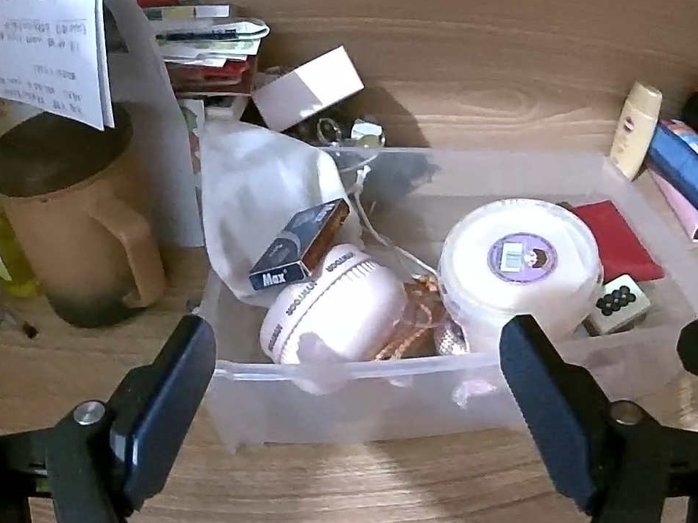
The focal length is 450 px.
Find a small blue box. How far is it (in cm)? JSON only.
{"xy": [296, 247], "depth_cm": 16.7}
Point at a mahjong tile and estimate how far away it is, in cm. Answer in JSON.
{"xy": [621, 304], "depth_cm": 19.8}
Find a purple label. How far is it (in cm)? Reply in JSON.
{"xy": [519, 266], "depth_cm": 16.8}
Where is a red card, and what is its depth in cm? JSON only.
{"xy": [619, 235], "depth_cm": 25.0}
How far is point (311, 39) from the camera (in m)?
0.34
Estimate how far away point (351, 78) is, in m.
0.29
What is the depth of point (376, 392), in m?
0.16
